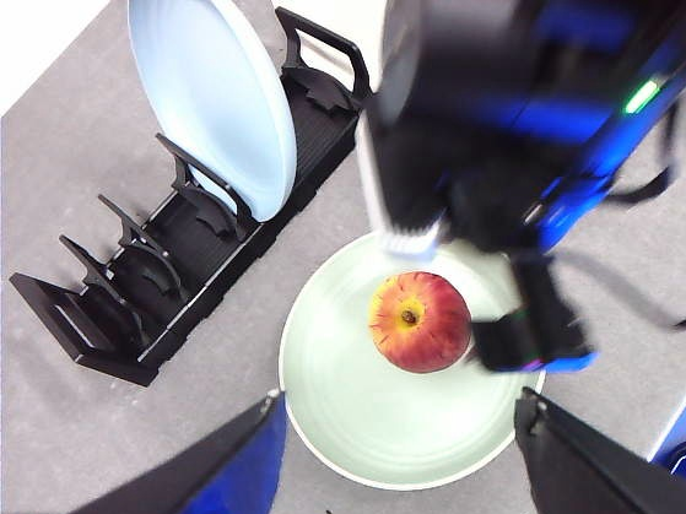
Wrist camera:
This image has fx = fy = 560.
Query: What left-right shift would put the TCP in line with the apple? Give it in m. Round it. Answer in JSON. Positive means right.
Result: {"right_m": 0.01}
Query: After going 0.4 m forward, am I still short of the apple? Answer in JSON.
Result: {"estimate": false}
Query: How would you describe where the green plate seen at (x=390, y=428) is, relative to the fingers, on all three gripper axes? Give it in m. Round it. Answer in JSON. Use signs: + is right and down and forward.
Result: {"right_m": -0.01, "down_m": 0.16, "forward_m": 0.23}
